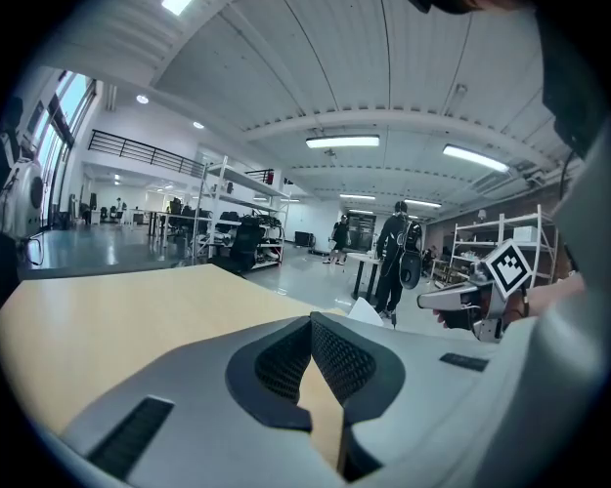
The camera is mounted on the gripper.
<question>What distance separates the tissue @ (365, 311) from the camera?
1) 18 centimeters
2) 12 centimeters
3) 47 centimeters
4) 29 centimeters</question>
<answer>4)</answer>
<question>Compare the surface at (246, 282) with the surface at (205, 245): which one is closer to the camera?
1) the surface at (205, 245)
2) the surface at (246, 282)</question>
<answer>2)</answer>
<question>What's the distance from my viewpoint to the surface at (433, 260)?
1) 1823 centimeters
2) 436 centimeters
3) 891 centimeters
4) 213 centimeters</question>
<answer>2)</answer>
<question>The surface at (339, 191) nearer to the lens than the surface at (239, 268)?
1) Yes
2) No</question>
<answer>2)</answer>
